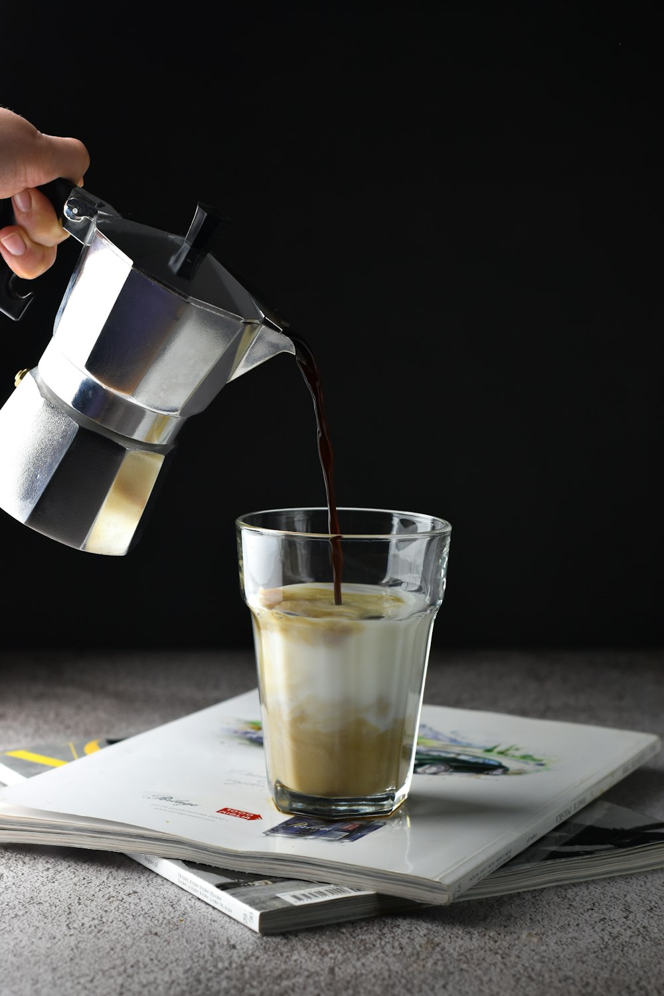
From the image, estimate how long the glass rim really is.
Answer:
It's 8.6 cm long.
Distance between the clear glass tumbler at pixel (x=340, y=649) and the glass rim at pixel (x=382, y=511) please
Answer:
They're about 7.7 cm apart.
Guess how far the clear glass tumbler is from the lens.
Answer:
Close to 61.1 cm.
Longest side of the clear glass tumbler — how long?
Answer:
Around 12.1 cm, longest side.
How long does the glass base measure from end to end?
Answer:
Roughly 4.9 cm at its longest.
